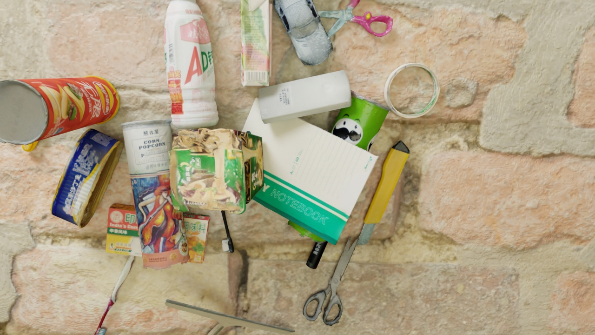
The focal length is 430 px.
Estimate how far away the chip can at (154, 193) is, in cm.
63.4
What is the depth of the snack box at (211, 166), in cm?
61.8
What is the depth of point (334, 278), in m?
0.740
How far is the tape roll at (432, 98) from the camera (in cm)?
67.1
